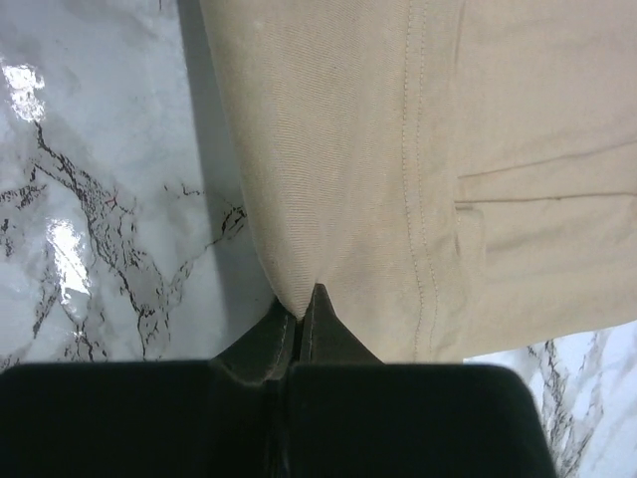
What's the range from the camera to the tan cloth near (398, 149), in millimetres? Roughly 170 millimetres.
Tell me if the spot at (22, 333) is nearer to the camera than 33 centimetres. Yes.
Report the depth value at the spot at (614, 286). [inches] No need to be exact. Roughly 9 inches.
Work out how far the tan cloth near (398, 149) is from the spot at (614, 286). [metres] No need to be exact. Roughly 0.18 metres.
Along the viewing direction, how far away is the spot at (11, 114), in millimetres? Roughly 125 millimetres.
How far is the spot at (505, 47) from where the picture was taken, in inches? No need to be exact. Roughly 7 inches.
